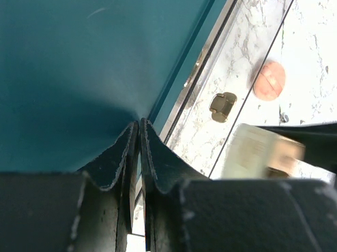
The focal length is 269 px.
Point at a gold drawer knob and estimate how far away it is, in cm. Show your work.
Position in the image: (223, 106)
Edge pixels: (214, 120), (229, 91)
Apparent size = √((229 - 214)² + (120 - 91)²) = 33 px
Actual size ≈ 4.0 cm
Depth = focal length × actual size / apparent size = 269 × 4.0 / 33 = 32.6 cm
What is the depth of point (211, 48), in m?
0.351
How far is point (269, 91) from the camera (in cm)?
38.9
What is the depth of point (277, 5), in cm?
38.4
